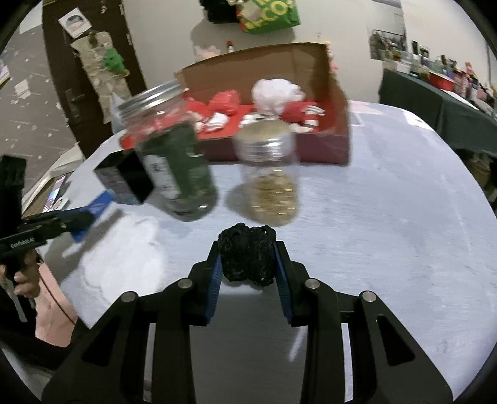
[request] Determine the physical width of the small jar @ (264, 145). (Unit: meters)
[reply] I'd put it at 0.040 meters.
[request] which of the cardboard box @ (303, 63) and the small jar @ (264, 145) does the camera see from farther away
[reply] That would be the cardboard box.
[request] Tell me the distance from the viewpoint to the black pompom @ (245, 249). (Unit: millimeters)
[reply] Estimated at 103 millimeters.
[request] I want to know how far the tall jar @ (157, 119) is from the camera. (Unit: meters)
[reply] About 0.121 meters.
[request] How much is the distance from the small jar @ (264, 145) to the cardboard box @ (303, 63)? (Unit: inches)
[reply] It's about 13.6 inches.
